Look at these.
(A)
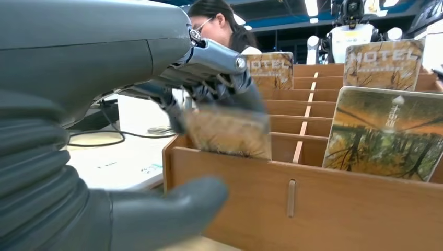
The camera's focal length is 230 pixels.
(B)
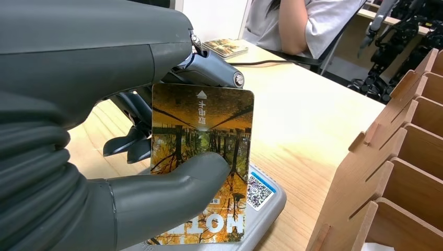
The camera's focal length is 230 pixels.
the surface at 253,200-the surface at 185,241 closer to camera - the surface at 185,241
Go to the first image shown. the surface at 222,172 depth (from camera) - 0.153 metres
